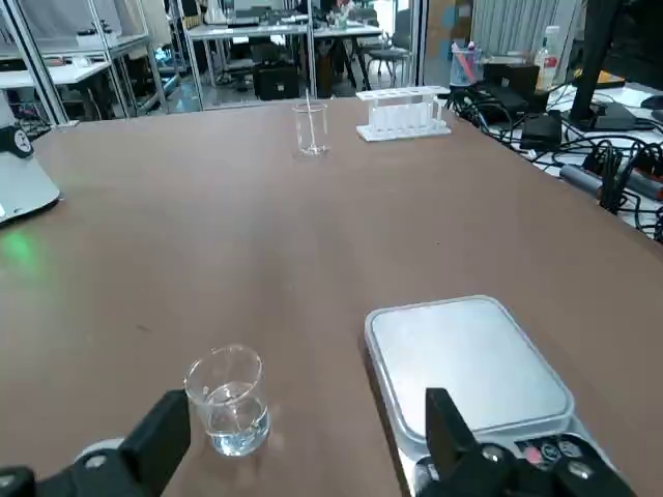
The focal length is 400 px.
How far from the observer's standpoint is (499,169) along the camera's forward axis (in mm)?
793

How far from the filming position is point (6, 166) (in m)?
0.65

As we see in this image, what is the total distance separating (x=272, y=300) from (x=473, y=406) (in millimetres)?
258

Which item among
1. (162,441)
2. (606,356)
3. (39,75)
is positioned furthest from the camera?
(39,75)

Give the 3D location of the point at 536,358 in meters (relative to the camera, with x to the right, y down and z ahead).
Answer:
(0.176, 0.094, 0.346)

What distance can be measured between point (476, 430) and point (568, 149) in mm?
799

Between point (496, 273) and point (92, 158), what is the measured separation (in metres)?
0.93

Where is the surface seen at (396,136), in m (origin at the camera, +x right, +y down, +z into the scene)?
(0.154, -0.277, 0.972)

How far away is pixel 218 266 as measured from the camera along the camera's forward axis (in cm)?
55.0

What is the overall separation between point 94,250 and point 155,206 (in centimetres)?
14.5

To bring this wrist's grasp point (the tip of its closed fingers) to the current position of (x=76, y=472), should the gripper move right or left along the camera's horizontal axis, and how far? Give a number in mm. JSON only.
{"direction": "left", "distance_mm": 51}

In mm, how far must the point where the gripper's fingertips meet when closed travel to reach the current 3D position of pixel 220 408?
182

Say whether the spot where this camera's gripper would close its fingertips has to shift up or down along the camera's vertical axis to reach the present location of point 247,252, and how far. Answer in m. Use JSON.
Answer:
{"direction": "up", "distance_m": 0.052}

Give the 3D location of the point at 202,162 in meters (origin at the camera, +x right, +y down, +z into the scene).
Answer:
(-0.291, -0.197, 0.895)

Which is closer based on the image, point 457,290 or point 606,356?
point 606,356

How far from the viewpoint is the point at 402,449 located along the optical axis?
11.83 inches

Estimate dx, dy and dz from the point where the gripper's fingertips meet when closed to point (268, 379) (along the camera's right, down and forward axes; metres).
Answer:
(-0.053, 0.070, 0.231)

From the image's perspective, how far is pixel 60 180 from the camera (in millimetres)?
840

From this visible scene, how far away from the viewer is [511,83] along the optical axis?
3.770ft

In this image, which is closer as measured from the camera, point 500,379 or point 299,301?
point 500,379

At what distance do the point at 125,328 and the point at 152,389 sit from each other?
0.10 meters

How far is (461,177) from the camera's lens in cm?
76.7

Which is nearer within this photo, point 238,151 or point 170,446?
point 170,446

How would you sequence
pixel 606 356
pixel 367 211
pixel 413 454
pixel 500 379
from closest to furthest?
1. pixel 413 454
2. pixel 500 379
3. pixel 606 356
4. pixel 367 211

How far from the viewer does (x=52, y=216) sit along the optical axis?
70.0 centimetres

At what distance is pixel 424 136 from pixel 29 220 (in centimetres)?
83.9

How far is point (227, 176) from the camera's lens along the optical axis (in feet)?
2.69
